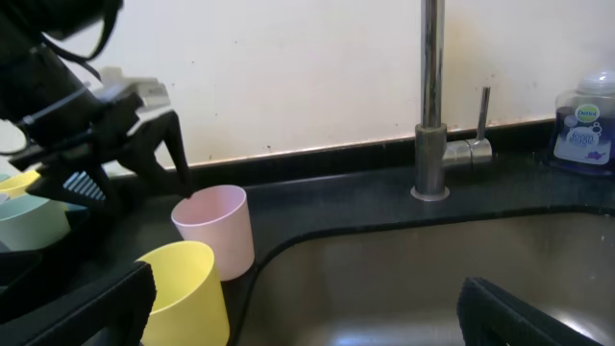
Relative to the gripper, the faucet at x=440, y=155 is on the right.
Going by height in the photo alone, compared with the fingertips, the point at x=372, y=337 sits lower.
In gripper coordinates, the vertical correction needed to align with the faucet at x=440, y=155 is 78 mm down.
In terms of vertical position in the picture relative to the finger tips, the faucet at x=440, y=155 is further up.
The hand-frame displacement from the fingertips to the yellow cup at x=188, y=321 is 84 mm to the left, 118 mm down and 74 mm forward.
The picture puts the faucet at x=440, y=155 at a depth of 372 mm.
